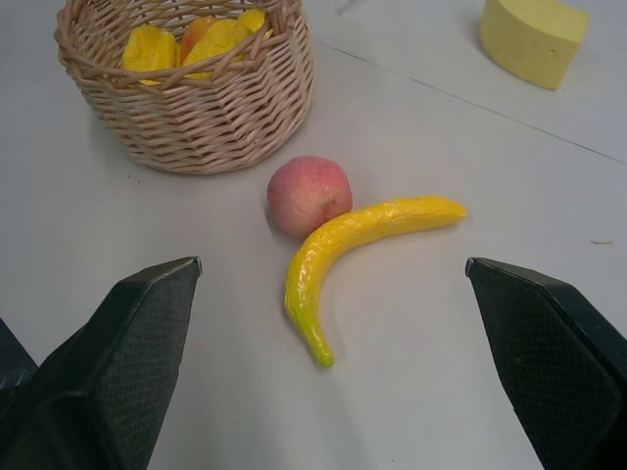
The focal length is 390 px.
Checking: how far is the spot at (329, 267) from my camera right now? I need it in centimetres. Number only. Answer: 25.4
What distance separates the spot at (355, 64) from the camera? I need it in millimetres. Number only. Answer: 392
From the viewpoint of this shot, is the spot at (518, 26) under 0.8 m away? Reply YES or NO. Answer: YES
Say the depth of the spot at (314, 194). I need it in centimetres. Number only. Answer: 25.0
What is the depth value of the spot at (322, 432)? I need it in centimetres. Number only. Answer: 21.9
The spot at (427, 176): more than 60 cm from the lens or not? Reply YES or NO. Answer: NO
